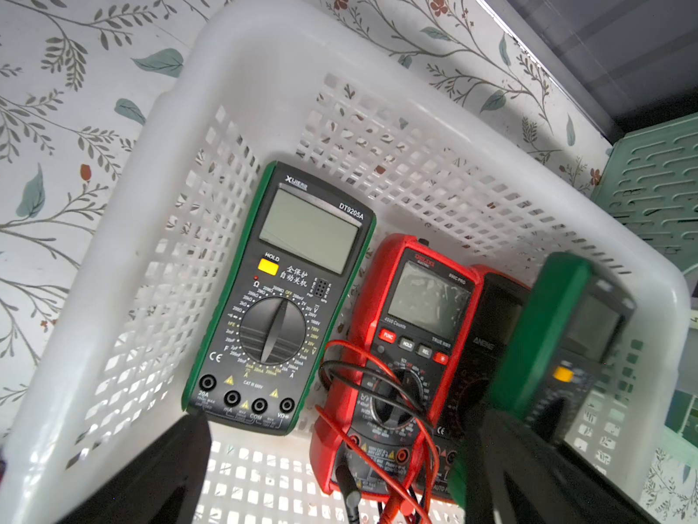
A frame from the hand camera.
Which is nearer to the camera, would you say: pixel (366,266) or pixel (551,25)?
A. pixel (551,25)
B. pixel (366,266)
B
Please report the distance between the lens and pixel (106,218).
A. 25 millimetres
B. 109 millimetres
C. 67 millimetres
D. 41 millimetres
B
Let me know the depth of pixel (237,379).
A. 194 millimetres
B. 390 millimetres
A
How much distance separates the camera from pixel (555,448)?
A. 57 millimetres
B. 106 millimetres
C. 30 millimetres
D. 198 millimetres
D
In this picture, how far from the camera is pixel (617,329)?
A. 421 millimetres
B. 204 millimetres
B
